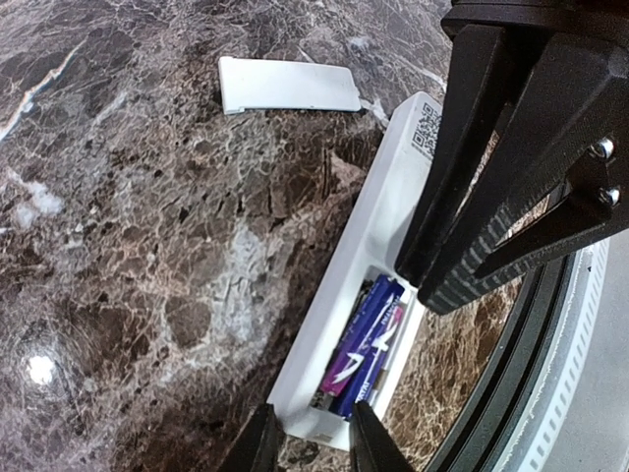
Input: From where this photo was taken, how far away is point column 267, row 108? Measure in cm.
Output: 12.6cm
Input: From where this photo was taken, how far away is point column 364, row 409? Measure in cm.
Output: 8.4cm
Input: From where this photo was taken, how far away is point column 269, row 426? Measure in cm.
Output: 7.9cm
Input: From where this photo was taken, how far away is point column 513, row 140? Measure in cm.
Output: 6.4cm
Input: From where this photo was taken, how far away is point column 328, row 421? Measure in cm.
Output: 9.6cm
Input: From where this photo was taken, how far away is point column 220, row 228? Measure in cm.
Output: 11.4cm
